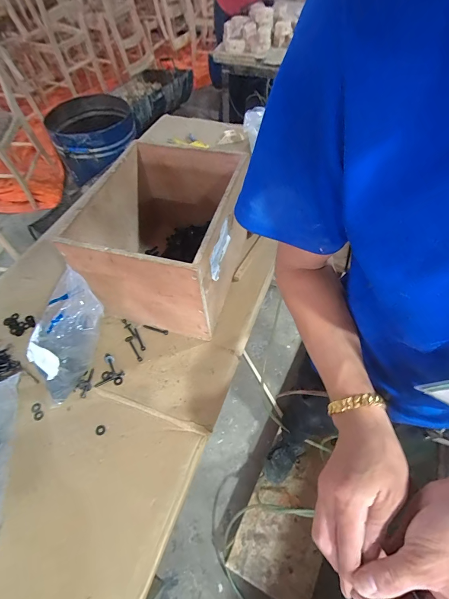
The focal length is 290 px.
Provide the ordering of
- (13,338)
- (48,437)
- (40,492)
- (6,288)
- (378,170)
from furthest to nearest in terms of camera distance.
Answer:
(6,288)
(13,338)
(48,437)
(40,492)
(378,170)

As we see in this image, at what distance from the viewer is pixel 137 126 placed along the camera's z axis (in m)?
2.333

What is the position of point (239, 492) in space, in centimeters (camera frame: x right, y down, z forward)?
(6.3, 81.5, 115.8)

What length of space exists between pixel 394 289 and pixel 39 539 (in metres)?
0.620

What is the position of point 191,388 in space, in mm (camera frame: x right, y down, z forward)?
(-68, 183, 575)

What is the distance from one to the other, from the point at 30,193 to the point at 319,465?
8.860 feet

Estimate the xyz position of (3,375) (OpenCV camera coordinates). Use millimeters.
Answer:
(-469, 163, 603)

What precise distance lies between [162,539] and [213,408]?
22.2 centimetres

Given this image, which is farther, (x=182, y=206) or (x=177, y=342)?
(x=182, y=206)

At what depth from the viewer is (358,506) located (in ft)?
0.734

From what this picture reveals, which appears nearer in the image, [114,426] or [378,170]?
[378,170]

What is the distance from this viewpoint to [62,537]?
440 millimetres

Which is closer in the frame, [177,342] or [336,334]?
[336,334]

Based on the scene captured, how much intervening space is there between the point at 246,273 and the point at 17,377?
548mm

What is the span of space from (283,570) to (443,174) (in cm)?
123.2

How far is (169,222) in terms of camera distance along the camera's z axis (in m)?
0.822

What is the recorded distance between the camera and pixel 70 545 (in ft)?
1.421

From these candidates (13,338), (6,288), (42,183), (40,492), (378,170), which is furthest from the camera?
(42,183)

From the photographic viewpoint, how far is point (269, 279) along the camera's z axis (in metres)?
0.716

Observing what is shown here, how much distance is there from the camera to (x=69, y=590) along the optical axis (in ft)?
1.305

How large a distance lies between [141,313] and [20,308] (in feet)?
1.223

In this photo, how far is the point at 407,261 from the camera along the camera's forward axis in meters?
0.195

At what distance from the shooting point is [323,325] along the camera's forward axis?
321mm
